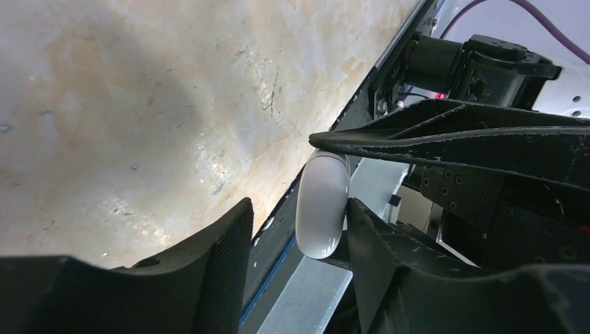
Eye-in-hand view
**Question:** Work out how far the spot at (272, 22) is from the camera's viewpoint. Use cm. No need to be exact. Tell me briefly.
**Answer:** Approximately 16 cm.

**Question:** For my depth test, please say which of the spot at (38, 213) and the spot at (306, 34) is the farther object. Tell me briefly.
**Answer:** The spot at (306, 34) is further away.

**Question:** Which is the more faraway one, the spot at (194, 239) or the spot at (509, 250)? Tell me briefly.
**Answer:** It would be the spot at (509, 250).

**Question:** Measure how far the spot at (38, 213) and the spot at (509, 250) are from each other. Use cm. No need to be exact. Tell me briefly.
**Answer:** ~19 cm

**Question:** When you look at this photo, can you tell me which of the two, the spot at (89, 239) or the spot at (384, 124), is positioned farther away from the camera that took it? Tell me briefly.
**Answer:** The spot at (384, 124) sits farther back.

